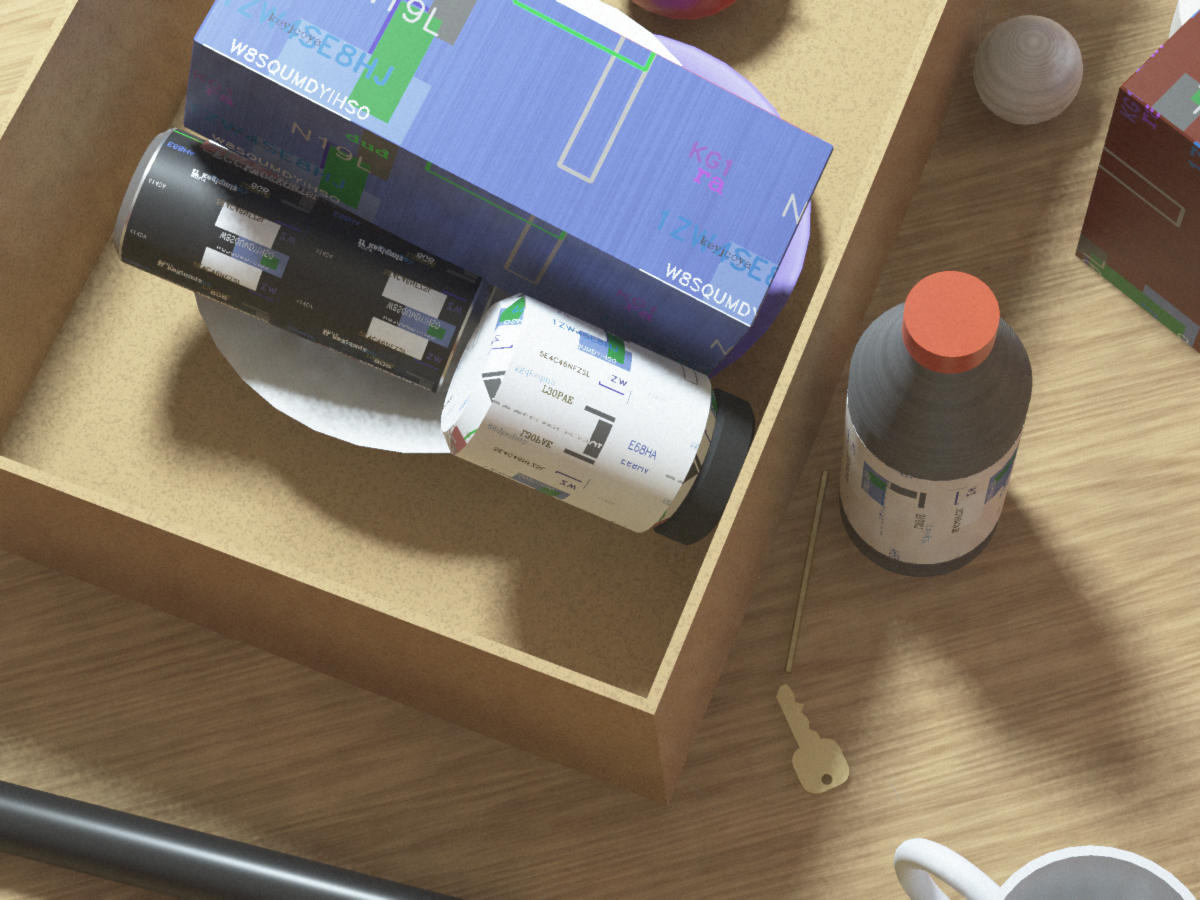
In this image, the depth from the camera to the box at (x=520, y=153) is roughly 80.6 centimeters.
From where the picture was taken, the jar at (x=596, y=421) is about 81.6 centimeters away.
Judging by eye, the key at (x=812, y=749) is 87.6 centimeters from the camera.
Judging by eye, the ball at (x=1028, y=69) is 93.5 centimeters from the camera.
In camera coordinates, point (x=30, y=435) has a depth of 94.3 centimeters.
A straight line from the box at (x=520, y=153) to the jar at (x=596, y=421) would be 9.4 centimeters long.
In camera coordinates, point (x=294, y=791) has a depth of 88.6 centimeters.
